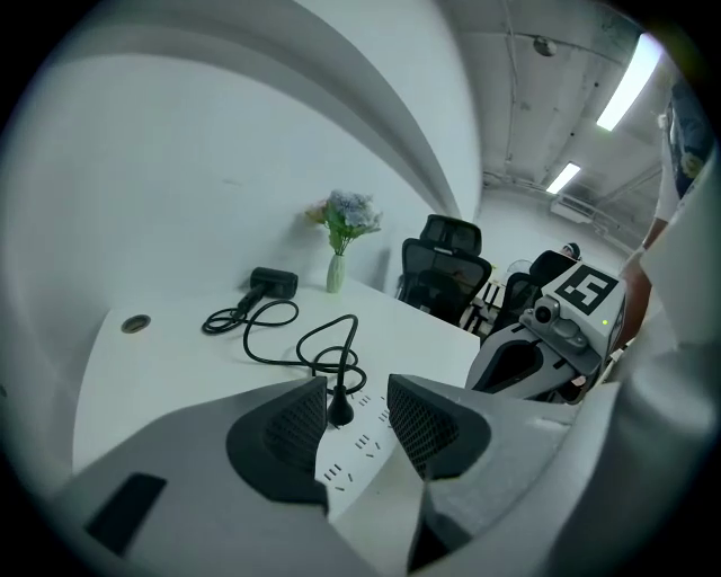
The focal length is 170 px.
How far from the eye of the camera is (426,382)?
0.091 meters

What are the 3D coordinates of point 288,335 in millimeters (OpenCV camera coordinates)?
(-144, 96, 324)

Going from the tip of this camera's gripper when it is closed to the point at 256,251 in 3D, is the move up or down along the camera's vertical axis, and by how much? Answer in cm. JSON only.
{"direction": "up", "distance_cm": 16.1}

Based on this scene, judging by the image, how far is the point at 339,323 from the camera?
409 mm

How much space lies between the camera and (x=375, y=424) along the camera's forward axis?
180mm

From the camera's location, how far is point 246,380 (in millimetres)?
203

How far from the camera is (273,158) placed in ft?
1.285

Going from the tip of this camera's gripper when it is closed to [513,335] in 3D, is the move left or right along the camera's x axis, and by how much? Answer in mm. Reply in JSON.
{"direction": "right", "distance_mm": 159}

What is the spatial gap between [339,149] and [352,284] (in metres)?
0.546

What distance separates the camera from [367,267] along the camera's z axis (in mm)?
967

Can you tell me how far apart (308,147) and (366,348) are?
0.628m

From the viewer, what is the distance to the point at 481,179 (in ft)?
10.541

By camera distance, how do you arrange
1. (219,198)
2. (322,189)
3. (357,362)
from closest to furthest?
(357,362)
(219,198)
(322,189)

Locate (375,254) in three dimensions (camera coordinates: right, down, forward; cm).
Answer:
(9.1, -19.9, 98.7)

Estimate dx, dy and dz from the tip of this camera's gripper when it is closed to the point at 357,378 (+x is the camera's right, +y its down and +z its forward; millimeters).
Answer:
(-12, 97, 154)

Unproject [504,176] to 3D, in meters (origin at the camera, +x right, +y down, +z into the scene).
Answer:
(3.556, -2.762, 3.008)

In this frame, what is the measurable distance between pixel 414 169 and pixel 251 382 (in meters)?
1.385

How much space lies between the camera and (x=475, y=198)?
3.012 m

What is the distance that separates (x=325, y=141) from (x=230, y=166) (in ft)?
1.113

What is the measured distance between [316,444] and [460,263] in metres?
0.991

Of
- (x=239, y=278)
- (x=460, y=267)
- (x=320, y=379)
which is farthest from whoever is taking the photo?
(x=460, y=267)

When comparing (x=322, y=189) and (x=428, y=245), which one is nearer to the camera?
(x=322, y=189)

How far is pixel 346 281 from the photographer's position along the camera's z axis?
2.421ft

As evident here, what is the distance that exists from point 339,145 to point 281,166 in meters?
0.267

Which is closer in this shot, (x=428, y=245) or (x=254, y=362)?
(x=254, y=362)

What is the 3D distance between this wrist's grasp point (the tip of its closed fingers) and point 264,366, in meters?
0.215
